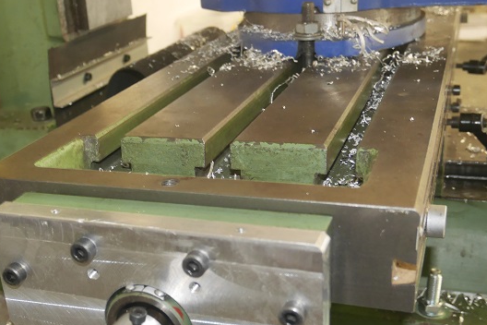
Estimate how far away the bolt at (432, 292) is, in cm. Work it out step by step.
Edges: (432, 268), (435, 317)
Physical size ≈ 3.3 cm
Apparent size = √((435 − 432)² + (317 − 268)²) = 49 px
Focal length ≈ 650 px
Depth = focal length × physical size ÷ apparent size = 650 × 3.3 ÷ 49 = 43.8 cm
